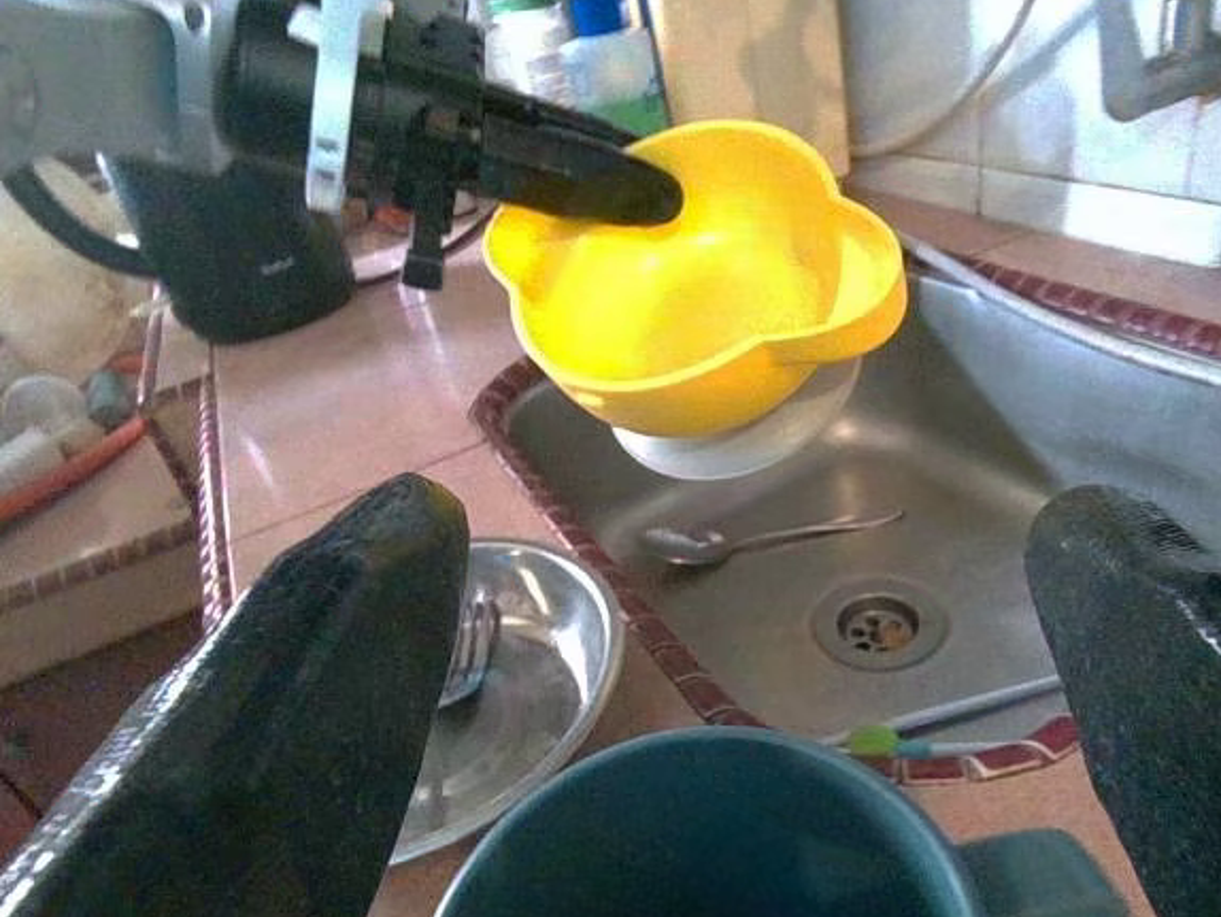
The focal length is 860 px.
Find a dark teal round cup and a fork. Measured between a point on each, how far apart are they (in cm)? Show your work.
Dark teal round cup: at (696, 860), depth: about 17.0 cm
Fork: at (479, 626), depth: about 33.2 cm
Difference in the image plane: about 8.3 cm
Depth difference = 33.2 - 17.0 = 16.2 cm
Distance = sqrt(difference in the image plane^2 + depth difference^2) = sqrt(8.3^2 + 16.2^2) = 18.2 cm
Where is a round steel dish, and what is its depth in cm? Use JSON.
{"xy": [498, 743], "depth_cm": 29.4}
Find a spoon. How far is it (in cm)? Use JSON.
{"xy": [673, 545], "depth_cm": 61.6}
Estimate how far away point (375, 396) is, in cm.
57.4
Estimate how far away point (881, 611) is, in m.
0.550
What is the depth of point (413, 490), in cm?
9.5
